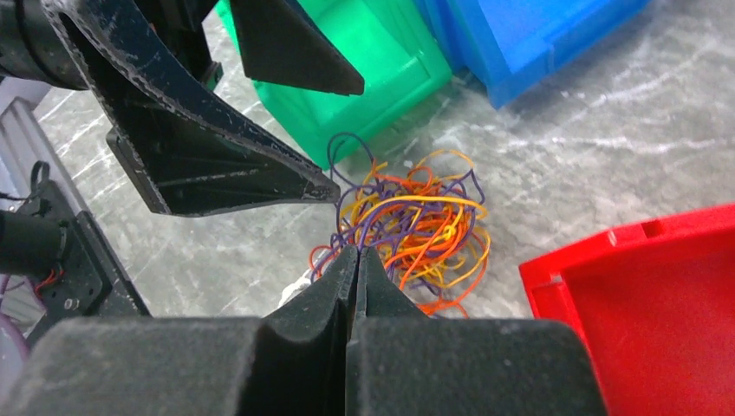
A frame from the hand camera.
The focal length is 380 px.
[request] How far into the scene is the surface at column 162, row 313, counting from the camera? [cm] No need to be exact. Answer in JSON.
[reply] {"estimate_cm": 34}
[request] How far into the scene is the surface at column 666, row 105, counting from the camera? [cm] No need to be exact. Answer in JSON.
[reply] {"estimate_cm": 24}
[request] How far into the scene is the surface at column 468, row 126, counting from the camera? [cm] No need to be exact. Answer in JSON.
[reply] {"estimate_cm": 28}
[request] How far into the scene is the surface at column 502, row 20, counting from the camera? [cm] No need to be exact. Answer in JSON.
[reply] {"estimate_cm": 30}
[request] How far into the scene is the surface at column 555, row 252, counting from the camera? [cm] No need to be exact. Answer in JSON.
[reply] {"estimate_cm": 19}
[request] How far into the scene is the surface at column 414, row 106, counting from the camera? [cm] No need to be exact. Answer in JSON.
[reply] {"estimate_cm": 28}
